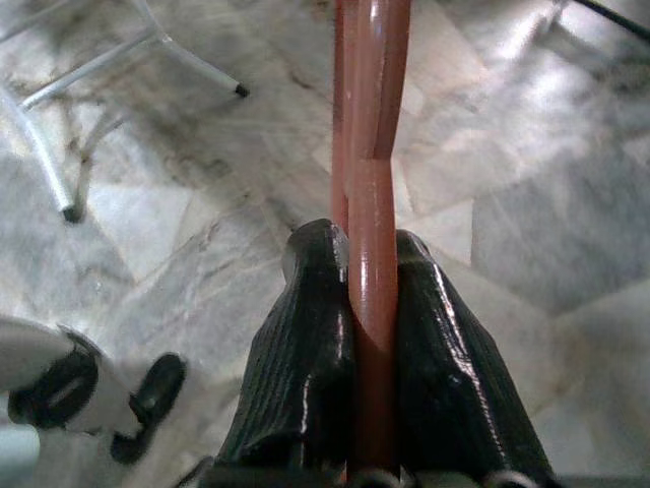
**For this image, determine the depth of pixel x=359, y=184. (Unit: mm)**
70 mm

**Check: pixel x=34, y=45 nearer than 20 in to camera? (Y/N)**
N

